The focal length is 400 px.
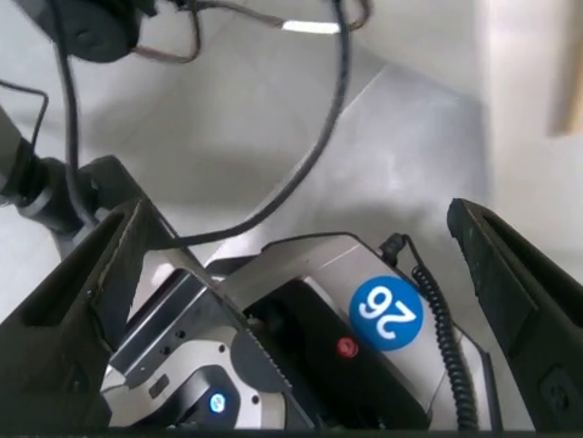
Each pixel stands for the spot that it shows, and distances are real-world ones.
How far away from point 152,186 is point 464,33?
598 mm

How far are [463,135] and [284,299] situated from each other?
1.610 feet

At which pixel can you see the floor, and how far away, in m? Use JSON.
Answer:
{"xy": [249, 134], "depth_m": 0.827}

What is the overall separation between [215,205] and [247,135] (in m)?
0.184

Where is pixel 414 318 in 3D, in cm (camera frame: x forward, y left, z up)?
(53.0, -16.2, -13.0)

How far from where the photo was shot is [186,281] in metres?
0.436

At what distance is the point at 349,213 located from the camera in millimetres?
870

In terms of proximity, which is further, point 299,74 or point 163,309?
point 299,74

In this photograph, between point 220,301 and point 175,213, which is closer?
point 220,301

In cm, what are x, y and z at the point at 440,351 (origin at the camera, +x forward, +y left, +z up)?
(50.7, -18.7, -16.6)

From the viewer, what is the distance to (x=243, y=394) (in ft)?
1.178

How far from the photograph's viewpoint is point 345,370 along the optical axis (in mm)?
545

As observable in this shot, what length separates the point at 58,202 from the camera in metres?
0.466

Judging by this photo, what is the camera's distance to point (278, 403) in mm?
349

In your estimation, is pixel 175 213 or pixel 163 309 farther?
pixel 175 213

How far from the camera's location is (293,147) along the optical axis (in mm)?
917

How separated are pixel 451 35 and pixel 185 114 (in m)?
0.453

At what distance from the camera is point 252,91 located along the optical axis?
2.483 ft
